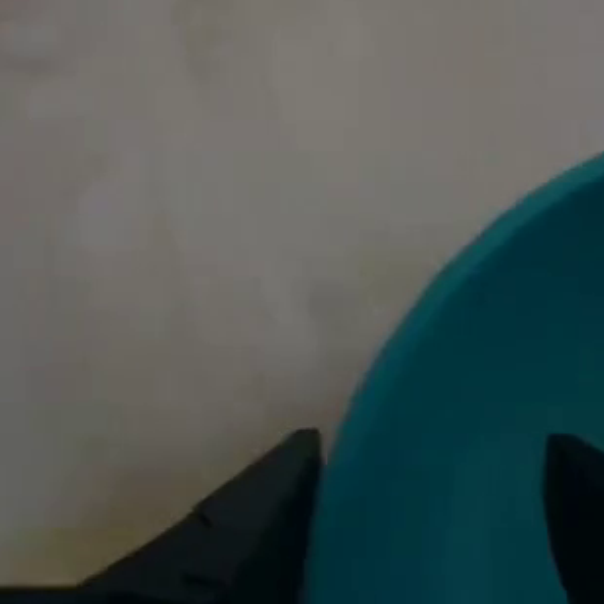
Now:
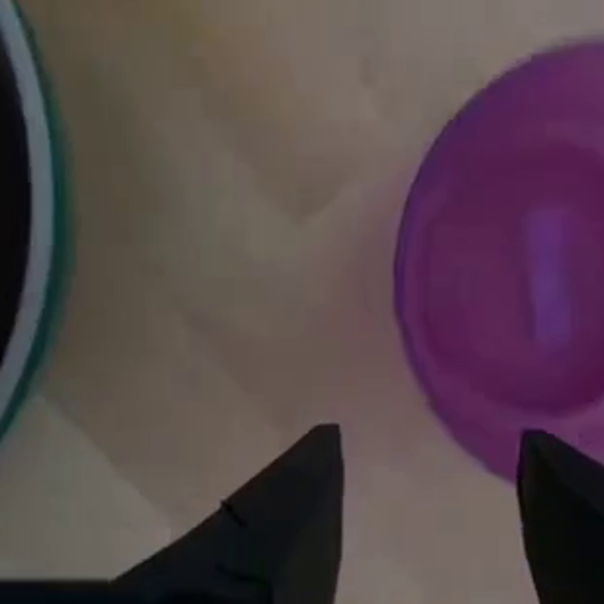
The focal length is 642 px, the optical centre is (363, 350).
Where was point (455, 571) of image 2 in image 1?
out of view
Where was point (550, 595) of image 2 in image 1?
on the gripper
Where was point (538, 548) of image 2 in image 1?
on the gripper
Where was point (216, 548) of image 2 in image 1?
on the gripper
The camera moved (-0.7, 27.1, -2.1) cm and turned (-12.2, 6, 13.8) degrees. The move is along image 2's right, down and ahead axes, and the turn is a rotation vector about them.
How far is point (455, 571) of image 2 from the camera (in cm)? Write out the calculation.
Same point in image 1: out of view, so can't triangulate
Depth: about 21.2 cm
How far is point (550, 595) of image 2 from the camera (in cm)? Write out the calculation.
Same point in image 1: it moves with the camera, so can't triangulate
Depth: about 9.1 cm
